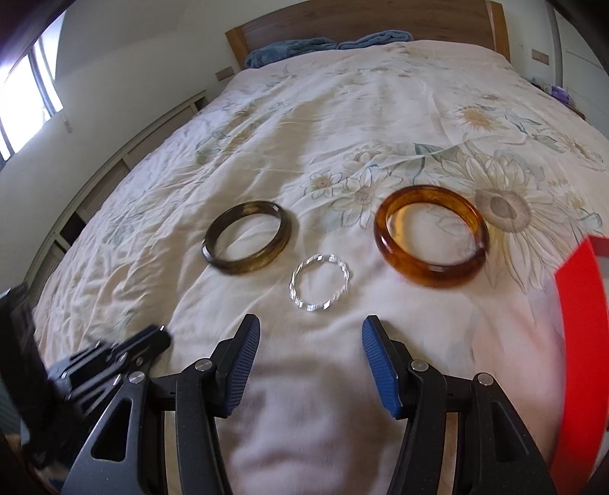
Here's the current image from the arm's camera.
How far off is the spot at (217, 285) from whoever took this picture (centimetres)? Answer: 16.6 centimetres
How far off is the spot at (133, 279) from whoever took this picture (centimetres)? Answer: 18.3 centimetres
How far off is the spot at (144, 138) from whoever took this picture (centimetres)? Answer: 112.3 centimetres
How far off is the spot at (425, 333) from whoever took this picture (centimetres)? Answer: 10.4 centimetres
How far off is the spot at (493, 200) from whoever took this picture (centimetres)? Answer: 13.5 centimetres
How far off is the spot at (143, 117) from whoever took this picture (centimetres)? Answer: 106.0 centimetres
